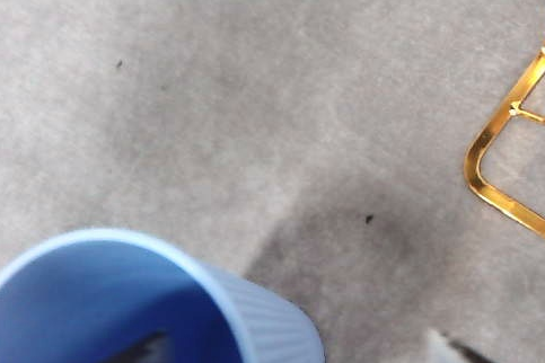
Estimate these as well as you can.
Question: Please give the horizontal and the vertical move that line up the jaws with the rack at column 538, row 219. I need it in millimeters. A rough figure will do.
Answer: right 84 mm; up 14 mm

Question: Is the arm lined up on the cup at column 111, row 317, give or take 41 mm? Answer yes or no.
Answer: no

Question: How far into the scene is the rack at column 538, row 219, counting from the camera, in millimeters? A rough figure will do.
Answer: 188 mm

